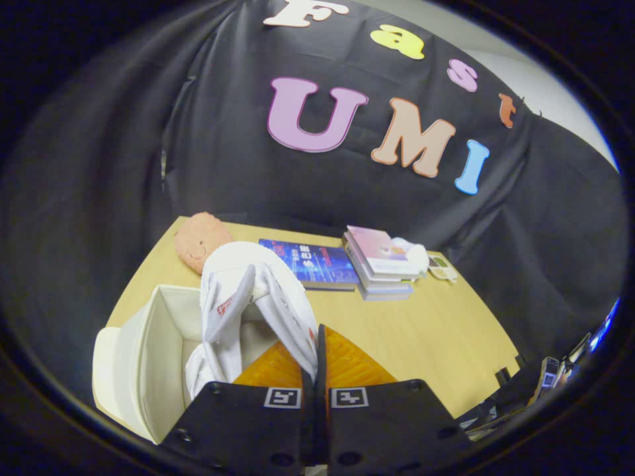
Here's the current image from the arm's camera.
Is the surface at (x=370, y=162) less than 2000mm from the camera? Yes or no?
Yes.
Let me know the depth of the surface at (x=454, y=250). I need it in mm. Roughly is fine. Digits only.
1020
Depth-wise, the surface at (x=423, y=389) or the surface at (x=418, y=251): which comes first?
surface at (x=423, y=389)
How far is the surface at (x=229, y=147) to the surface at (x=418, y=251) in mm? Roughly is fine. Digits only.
729
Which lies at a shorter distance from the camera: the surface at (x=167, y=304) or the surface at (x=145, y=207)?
surface at (x=167, y=304)
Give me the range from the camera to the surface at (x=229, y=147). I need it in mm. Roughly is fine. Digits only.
636
